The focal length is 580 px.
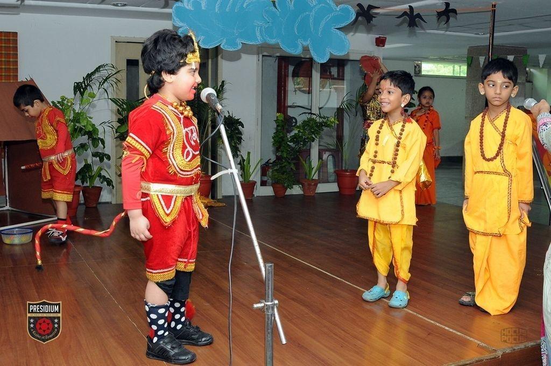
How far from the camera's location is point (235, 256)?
4.46m

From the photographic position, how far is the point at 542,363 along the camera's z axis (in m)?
2.56

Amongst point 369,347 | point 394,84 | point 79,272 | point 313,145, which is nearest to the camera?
point 369,347

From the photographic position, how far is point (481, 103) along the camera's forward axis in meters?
9.40

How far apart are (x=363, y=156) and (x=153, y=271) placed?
1.49 meters

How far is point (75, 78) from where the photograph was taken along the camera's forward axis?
6.79 metres

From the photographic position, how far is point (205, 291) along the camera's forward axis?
357 centimetres

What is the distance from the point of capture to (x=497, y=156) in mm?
3119

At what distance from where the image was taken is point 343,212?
654 centimetres

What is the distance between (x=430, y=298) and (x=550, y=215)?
9.36 feet

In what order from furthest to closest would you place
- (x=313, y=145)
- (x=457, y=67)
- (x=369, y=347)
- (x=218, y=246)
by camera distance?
(x=457, y=67) → (x=313, y=145) → (x=218, y=246) → (x=369, y=347)

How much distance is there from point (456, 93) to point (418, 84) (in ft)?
4.02

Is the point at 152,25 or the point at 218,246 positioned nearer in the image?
the point at 218,246

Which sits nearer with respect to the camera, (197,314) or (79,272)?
(197,314)

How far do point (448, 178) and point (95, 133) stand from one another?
6.66 meters

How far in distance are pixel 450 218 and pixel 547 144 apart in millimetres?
4145

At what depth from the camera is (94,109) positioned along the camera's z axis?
6.86 meters

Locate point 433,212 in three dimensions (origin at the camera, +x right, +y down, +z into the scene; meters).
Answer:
(1.77, 0.33, 6.51)

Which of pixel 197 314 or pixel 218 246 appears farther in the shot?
pixel 218 246

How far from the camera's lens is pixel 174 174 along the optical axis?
243 cm

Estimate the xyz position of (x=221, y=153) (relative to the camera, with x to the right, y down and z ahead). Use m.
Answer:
(-0.68, -0.37, 7.34)

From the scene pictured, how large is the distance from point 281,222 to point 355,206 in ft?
4.68

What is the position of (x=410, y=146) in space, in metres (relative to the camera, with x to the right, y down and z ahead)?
(0.75, -0.20, 3.24)
